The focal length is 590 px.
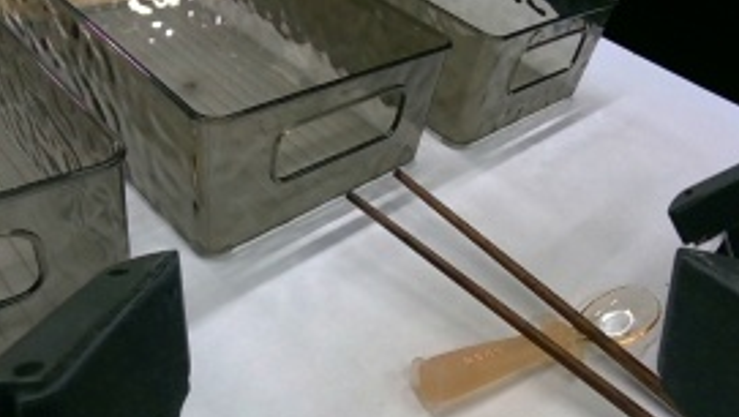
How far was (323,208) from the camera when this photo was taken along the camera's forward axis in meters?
0.31

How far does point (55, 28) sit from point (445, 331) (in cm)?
23.3

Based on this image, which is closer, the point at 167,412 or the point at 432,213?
the point at 167,412

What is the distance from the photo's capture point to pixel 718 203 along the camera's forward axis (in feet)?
0.78

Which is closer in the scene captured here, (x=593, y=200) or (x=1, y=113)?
(x=1, y=113)

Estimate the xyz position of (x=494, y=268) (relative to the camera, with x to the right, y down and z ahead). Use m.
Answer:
(0.065, 0.031, 0.302)

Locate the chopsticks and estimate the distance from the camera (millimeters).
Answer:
(503, 309), 272 millimeters

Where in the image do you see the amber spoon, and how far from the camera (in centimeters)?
[497, 361], 25.0 centimeters

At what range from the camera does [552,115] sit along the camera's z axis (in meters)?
0.43

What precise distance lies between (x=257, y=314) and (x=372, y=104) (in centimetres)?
16.2

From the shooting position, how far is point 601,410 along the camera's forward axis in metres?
0.25

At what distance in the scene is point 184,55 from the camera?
0.40 metres

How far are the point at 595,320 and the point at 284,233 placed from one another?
0.16 metres

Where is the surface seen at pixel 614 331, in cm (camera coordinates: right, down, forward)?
(11.9, 6.0, 28.1)

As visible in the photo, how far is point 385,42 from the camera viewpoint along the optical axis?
0.34 meters

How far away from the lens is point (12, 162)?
291 millimetres

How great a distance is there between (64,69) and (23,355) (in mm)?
276

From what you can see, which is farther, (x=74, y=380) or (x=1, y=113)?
(x=1, y=113)

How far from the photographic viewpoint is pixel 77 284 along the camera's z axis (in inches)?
8.54
